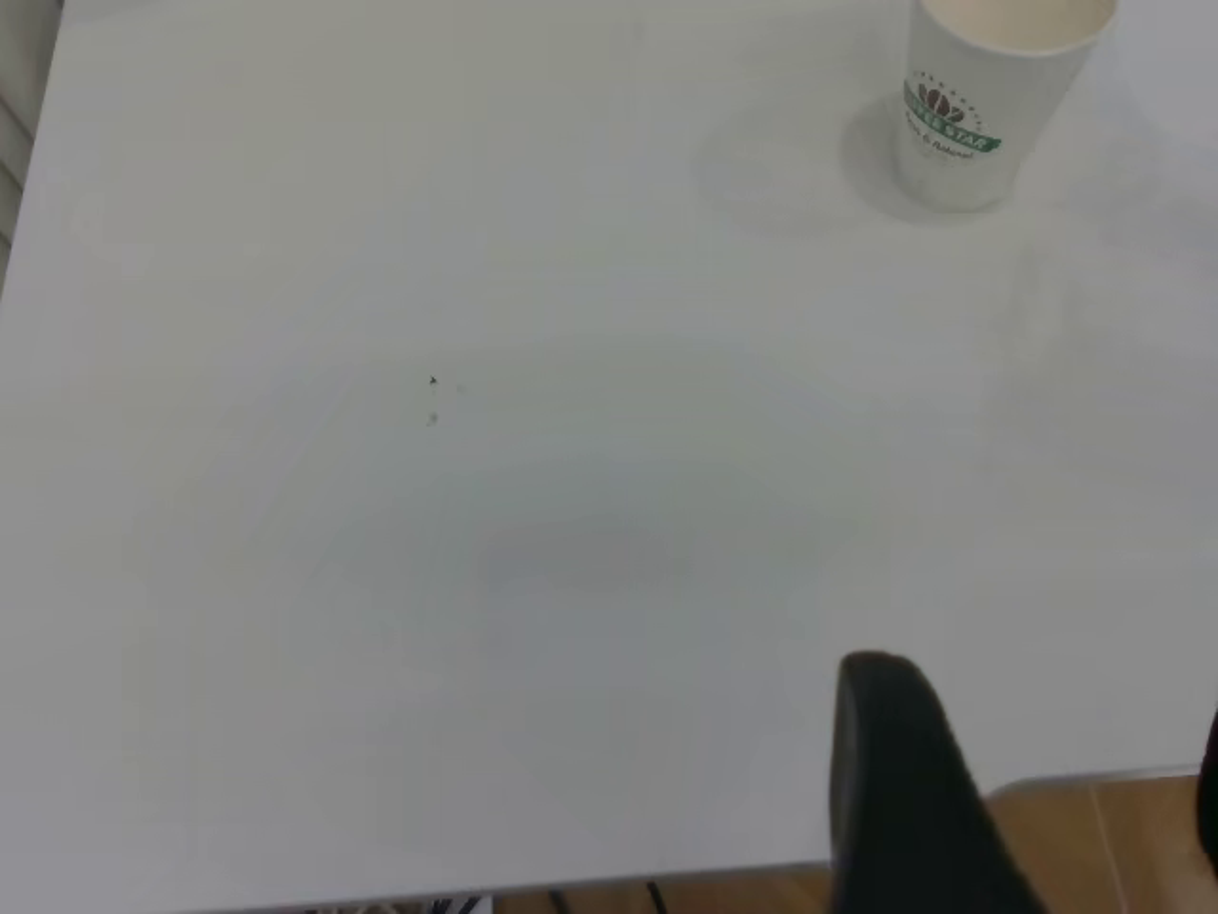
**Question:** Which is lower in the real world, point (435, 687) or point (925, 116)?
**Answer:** Point (435, 687) is lower.

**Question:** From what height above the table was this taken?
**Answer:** The camera is at 48.9 cm.

